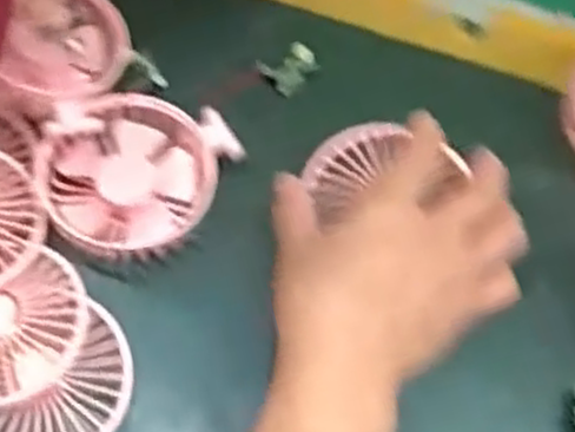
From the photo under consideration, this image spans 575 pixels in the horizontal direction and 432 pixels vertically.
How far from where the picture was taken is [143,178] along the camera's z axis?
0.448 m

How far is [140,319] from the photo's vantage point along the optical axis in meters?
0.528

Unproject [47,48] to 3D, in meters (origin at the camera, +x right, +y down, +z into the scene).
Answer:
(-0.131, -0.091, 0.455)

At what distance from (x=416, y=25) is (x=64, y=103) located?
0.219 metres

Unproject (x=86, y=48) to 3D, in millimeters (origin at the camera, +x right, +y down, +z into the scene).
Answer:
(-112, -93, 467)

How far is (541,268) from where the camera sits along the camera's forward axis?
0.494m

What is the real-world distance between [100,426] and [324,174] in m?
0.175

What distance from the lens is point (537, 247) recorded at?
50.4cm

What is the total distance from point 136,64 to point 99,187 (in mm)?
79

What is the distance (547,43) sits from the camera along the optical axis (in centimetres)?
52.7

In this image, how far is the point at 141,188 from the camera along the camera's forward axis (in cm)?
44.9

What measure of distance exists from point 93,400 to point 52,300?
53mm

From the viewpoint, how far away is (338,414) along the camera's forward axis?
0.362 metres

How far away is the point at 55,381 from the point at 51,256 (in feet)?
0.206

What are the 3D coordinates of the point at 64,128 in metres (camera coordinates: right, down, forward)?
(-0.115, -0.045, 0.431)

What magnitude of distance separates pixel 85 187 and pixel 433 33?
0.742 ft

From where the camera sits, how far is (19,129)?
0.462 metres

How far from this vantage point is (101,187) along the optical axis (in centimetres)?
44.8
